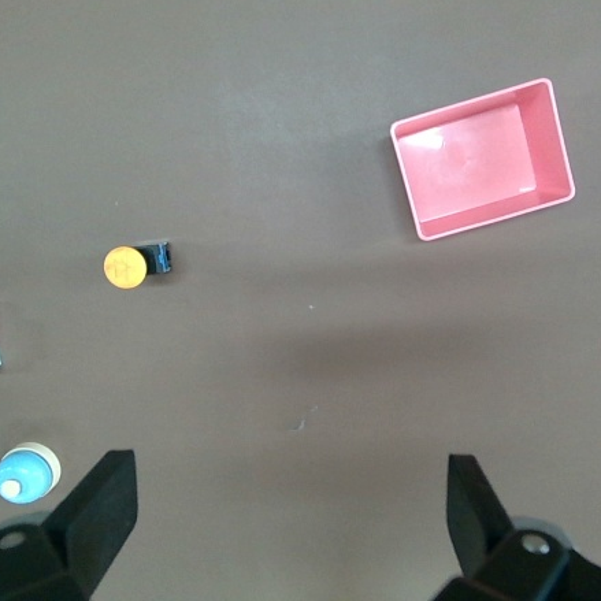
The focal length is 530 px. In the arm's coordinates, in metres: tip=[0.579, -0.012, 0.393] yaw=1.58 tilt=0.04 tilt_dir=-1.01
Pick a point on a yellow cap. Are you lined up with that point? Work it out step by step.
Yellow cap: at (123, 264)
Going straight down, the gripper lands at: (332, 278)
Offset right in the image ≈ -0.188 m
Offset up in the image ≈ 0.027 m
Image right, in the arm's axes = (cos(yaw), sin(yaw)) = (cos(1.58), sin(1.58)) = (-0.009, 1.000)
Image up, in the arm's axes = (-sin(yaw), cos(yaw)) = (-1.000, -0.009)
Move = offset right * image right + offset up * image up = -0.188 * (-0.009, 1.000) + 0.027 * (-1.000, -0.009) = (-0.025, -0.188) m
New position = tip + move = (0.579, -0.012) + (-0.025, -0.188) = (0.554, -0.200) m
Length of the move = sqrt((-0.025)^2 + (-0.188)^2) = 0.190 m
Lined up (within 0.02 m)? 0.190 >= 0.02, so no
